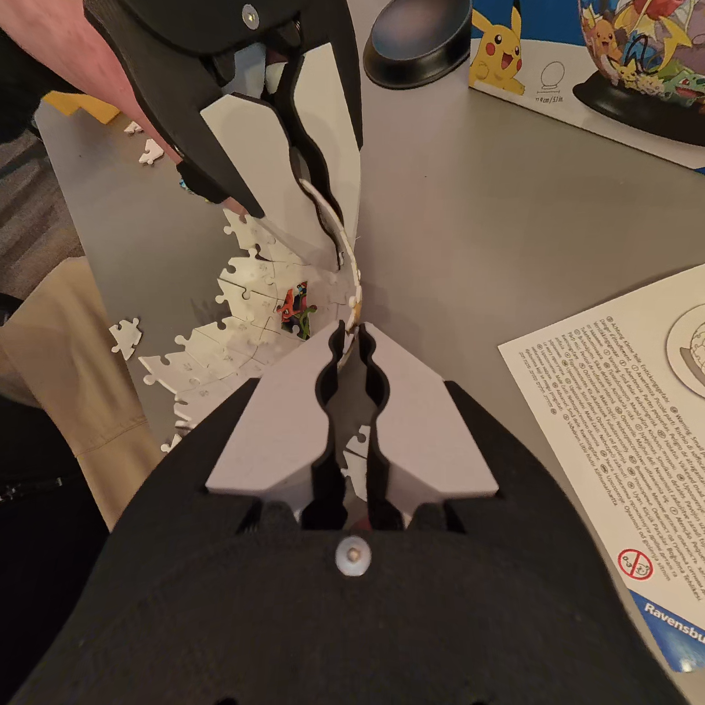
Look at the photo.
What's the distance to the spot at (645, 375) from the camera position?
Around 0.143 m

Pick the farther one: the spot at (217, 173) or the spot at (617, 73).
The spot at (617, 73)

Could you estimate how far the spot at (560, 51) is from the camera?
Around 0.154 m

